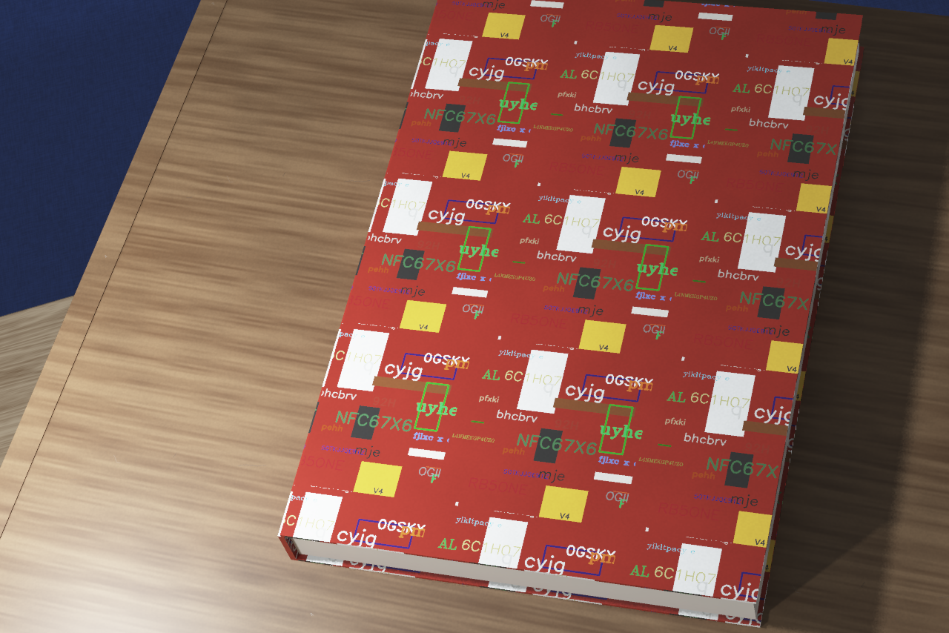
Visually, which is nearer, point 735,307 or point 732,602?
point 732,602

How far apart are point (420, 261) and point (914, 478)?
0.18m

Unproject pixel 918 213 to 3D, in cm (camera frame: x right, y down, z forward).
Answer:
(14.7, -3.4, 74.4)

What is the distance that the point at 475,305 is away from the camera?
733 millimetres

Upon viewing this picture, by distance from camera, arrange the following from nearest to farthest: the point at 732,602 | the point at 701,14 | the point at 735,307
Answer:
the point at 732,602, the point at 735,307, the point at 701,14

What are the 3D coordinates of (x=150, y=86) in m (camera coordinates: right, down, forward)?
(-0.368, -0.261, 2.545)

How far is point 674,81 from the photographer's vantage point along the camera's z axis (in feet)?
2.51

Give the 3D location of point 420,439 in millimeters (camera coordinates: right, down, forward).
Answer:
(-17, 39, 710)

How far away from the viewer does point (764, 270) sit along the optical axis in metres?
0.72

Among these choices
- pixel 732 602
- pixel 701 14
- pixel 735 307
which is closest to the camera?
pixel 732 602

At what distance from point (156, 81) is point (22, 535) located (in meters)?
1.85

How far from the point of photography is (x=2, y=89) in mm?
2581

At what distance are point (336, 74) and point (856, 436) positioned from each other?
0.24 meters

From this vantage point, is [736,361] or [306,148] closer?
[736,361]

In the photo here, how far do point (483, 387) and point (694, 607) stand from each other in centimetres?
9.8

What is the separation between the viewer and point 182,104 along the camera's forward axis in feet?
2.69

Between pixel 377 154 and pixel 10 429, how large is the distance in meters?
0.53

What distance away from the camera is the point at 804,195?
0.73 m

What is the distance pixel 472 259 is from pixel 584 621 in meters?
0.13

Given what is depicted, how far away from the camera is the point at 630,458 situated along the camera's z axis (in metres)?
0.69

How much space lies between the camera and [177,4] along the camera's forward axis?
260.2 cm

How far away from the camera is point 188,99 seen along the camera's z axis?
823 mm
